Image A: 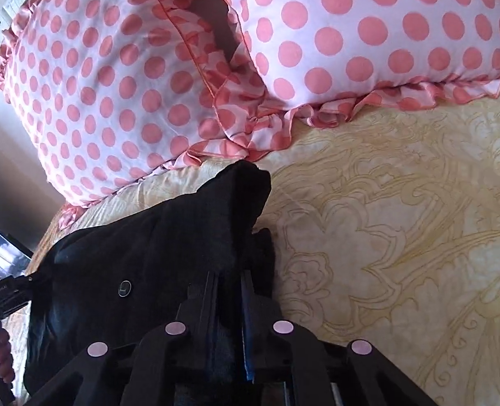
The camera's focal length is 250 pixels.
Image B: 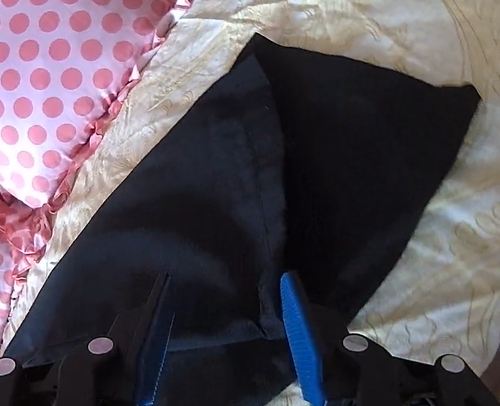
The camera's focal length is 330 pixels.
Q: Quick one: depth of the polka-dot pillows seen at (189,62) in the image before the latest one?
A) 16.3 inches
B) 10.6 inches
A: B
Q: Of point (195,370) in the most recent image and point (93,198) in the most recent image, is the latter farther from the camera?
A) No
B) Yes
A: B
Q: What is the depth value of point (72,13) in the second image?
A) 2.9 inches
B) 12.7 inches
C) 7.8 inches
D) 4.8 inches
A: B
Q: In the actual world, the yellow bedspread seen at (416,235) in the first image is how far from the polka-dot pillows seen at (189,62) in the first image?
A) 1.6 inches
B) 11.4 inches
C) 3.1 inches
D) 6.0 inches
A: B
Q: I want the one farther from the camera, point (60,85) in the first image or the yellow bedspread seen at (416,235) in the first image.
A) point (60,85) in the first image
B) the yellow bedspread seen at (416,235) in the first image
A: A
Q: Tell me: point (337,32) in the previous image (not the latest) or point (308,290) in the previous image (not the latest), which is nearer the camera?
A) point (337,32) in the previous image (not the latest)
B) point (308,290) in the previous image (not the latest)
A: B
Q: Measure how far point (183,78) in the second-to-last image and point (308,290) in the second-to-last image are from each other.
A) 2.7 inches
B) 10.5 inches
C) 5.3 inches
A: B
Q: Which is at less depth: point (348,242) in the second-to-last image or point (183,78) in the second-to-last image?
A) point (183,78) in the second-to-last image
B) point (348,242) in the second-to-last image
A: B
